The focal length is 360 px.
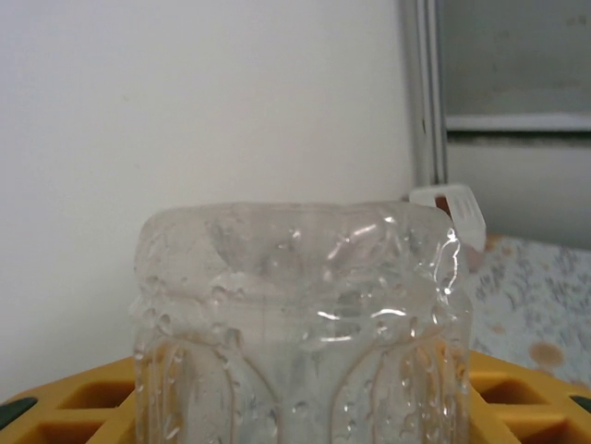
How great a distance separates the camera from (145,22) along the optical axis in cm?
36.8

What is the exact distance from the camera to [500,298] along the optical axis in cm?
60.3

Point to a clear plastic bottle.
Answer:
[300, 315]

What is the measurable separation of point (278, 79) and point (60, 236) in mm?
332

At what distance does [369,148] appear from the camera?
69.1 centimetres

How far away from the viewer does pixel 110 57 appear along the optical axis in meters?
0.351

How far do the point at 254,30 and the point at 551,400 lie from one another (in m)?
0.494

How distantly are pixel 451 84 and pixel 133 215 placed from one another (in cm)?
67.9

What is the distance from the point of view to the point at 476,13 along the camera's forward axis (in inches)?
25.84

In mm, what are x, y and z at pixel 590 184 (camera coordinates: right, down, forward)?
(576, -72, 693)

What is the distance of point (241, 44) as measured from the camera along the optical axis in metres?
0.452

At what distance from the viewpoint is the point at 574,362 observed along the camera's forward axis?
483 mm

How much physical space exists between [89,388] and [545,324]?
0.642 meters

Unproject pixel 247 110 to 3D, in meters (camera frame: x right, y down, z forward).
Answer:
(-0.058, -0.145, 0.472)

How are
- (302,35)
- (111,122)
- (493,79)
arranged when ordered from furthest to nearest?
(493,79), (302,35), (111,122)

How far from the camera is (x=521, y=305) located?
58.0cm

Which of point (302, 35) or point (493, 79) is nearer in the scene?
point (302, 35)

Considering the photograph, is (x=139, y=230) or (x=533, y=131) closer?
(x=139, y=230)
